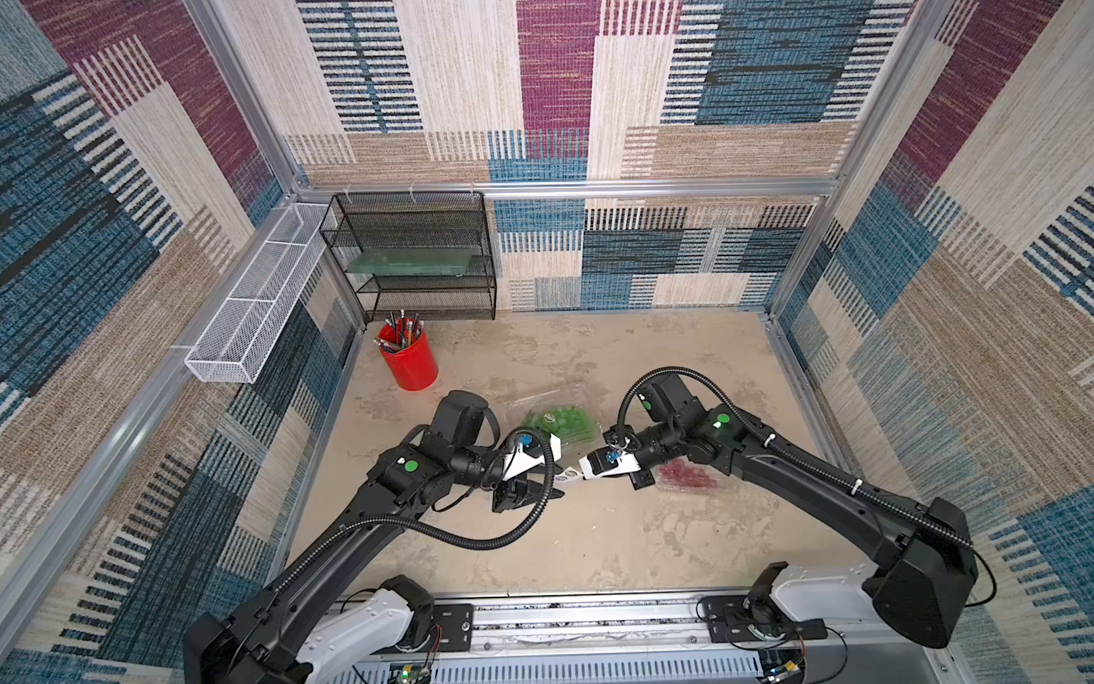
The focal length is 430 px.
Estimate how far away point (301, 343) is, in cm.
98.6
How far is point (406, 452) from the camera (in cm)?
54.1
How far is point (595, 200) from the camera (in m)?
1.013
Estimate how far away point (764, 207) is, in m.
1.031
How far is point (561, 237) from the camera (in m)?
1.087
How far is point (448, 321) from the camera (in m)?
1.226
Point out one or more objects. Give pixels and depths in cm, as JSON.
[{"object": "pens in cup", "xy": [401, 333], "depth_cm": 101.3}, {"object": "red pen cup", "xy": [405, 348], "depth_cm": 97.2}, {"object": "black wire mesh shelf", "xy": [399, 252], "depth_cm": 109.2}, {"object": "green tray on shelf", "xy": [380, 261], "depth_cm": 100.0}]
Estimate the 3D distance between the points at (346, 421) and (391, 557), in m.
0.363
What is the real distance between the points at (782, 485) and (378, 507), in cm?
46.5
